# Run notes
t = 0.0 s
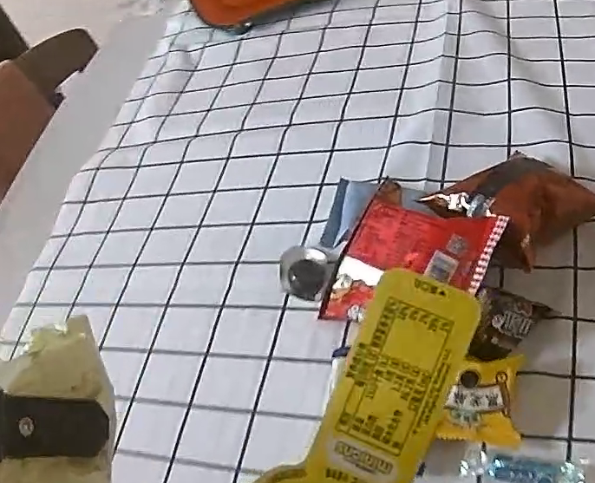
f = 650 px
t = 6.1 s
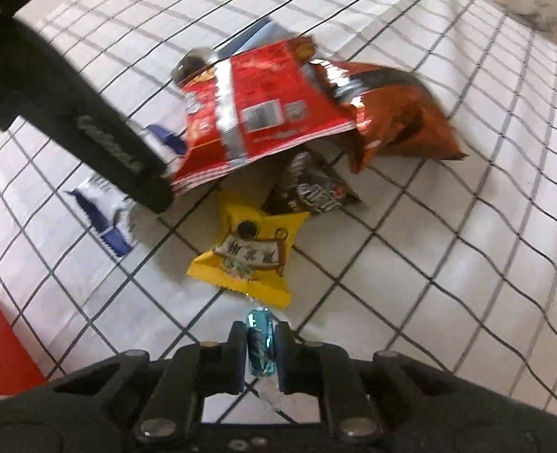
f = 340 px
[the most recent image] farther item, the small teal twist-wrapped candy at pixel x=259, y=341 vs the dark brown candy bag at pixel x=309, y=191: The dark brown candy bag
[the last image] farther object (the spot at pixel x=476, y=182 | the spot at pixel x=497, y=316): The spot at pixel x=476, y=182
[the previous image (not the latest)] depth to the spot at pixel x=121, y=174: 59cm
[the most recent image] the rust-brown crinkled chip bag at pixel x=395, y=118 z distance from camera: 17cm
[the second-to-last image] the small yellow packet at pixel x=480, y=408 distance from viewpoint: 32cm
